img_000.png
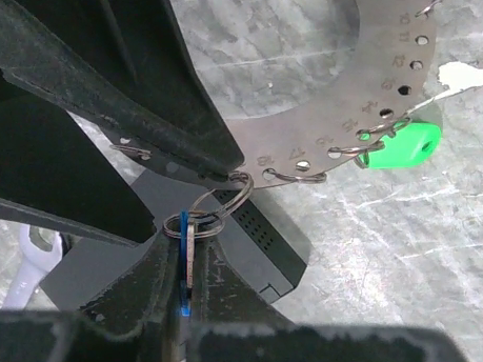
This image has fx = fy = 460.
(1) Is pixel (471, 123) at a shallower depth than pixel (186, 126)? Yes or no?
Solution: no
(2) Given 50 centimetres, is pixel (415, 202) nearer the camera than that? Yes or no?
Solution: yes
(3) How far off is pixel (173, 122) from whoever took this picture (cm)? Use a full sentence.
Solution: Pixel (173, 122) sits 10.9 centimetres from the camera.
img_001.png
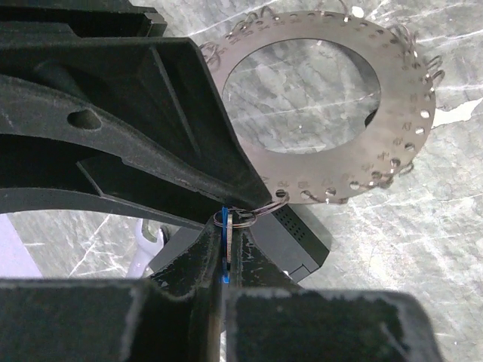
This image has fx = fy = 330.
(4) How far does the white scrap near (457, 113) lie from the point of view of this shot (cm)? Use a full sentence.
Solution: Measured from the camera, the white scrap near (457, 113) is 19.2 centimetres away.
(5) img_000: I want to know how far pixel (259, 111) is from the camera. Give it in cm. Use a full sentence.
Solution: In camera coordinates, pixel (259, 111) has a depth of 23.9 centimetres.
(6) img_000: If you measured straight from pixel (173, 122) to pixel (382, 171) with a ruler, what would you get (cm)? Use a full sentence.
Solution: The direct distance between pixel (173, 122) and pixel (382, 171) works out to 14.6 centimetres.
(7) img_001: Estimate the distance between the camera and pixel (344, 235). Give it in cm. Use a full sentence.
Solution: Pixel (344, 235) sits 24.9 centimetres from the camera.
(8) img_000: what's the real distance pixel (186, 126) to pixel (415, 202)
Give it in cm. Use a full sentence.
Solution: From pixel (186, 126) to pixel (415, 202) it is 15.2 centimetres.
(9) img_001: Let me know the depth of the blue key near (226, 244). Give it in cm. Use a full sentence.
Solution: The camera is separated from the blue key near (226, 244) by 10.5 centimetres.
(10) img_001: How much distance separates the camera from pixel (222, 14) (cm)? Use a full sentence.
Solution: The camera depth at pixel (222, 14) is 24.7 centimetres.
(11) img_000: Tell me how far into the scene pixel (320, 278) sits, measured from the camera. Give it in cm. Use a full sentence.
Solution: Along the camera's viewing axis, pixel (320, 278) is 25.7 centimetres out.
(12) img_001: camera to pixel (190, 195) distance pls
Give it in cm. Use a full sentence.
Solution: The distance between the lens and pixel (190, 195) is 15.4 centimetres.
